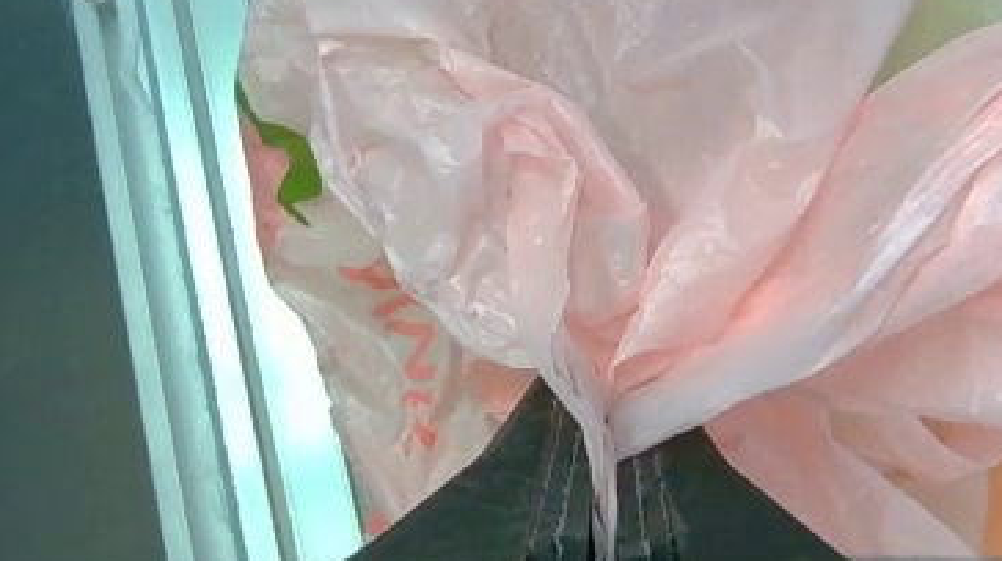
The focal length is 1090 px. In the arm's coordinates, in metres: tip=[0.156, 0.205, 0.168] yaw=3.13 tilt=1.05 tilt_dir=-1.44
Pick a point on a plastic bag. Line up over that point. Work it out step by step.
Plastic bag: pixel (733, 108)
Where the gripper would land: (587, 380)
Gap right in the picture ≈ 0.023 m
Gap up in the picture ≈ 0.032 m
Picture right, in the arm's axes = (cos(yaw), sin(yaw)) = (cos(3.13), sin(3.13)) = (-1.000, 0.012)
Picture up, in the arm's axes = (-sin(yaw), cos(yaw)) = (-0.012, -1.000)
Move = gap right × picture right + gap up × picture up = 0.023 × (-1.000, 0.012) + 0.032 × (-0.012, -1.000) = (-0.023, -0.032) m
Target = tip + move = (0.156, 0.205) + (-0.023, -0.032) = (0.133, 0.173) m
Length of the move = √((-0.023)² + (-0.032)²) = 0.039 m
Lined up before moving (within 0.02 m)? 0.039 ≥ 0.02, so no
